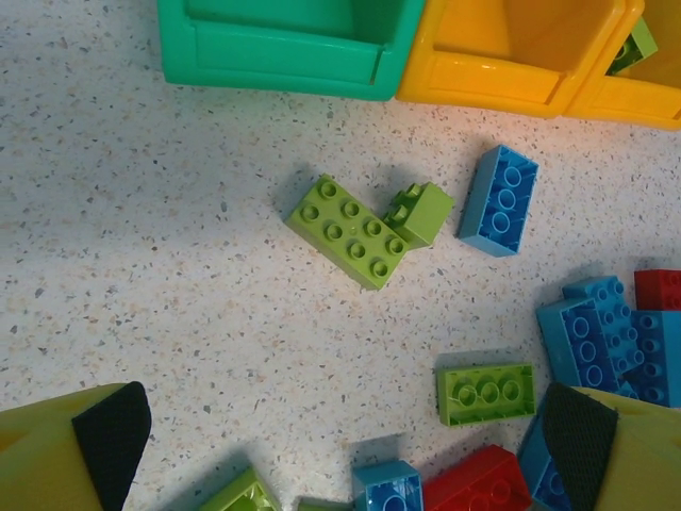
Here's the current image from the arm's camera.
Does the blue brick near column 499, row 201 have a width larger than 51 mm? No
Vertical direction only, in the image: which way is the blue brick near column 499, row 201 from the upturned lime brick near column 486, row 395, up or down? Up
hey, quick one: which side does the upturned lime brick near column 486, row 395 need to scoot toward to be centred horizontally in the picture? Left
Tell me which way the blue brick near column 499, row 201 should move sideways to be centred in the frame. Left
